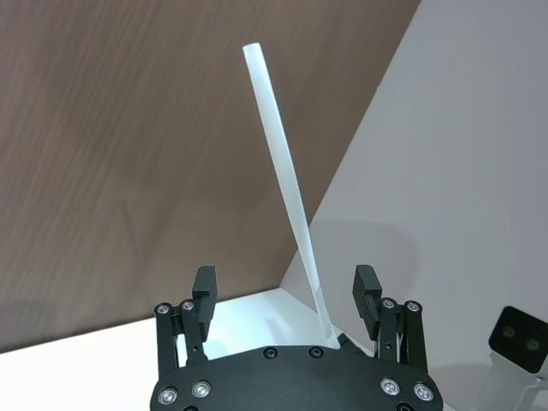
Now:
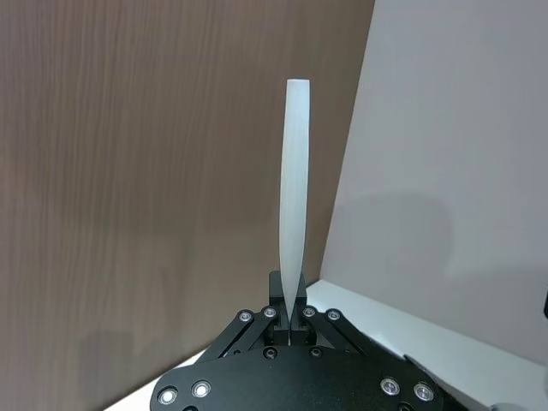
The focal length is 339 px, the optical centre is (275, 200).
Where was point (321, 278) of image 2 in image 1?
[280, 287]
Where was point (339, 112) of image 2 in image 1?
[342, 132]
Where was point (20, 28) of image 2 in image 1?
out of view
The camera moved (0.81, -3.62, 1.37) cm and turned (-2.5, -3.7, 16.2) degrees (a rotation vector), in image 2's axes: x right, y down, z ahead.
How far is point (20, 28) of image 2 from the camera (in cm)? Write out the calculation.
Same point in image 1: out of view, so can't triangulate
Depth by eye ≈ 22.3 cm
